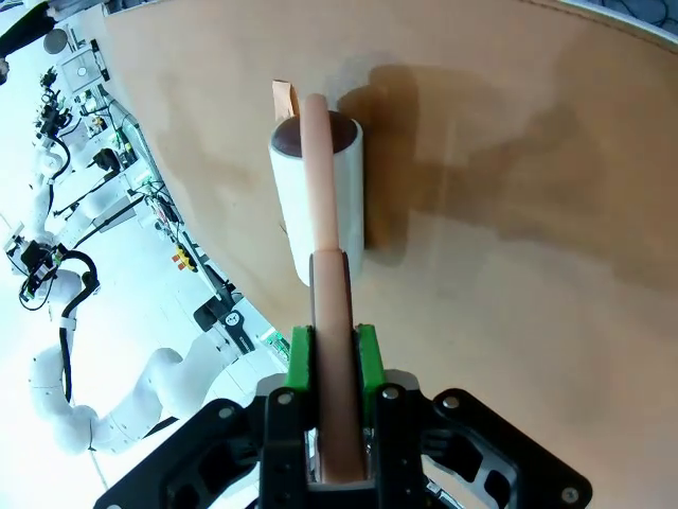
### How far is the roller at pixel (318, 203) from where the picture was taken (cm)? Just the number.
15.2

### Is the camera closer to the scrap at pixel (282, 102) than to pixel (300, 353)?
no

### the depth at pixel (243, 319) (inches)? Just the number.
37.2

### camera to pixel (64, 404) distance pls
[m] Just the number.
0.764

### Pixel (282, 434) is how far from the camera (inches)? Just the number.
3.9

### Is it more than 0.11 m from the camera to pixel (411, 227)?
yes

